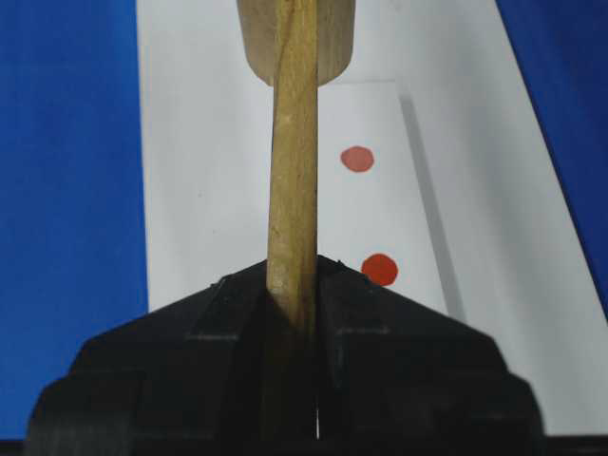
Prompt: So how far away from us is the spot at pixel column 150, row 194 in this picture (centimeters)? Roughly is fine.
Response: 33

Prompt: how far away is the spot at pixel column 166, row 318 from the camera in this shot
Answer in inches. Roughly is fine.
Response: 4

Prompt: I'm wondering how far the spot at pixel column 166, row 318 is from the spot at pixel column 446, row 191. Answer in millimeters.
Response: 265

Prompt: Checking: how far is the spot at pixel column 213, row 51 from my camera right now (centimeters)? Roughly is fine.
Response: 37

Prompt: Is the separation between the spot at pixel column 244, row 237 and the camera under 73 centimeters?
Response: Yep.

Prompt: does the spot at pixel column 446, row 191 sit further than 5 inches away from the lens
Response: Yep.

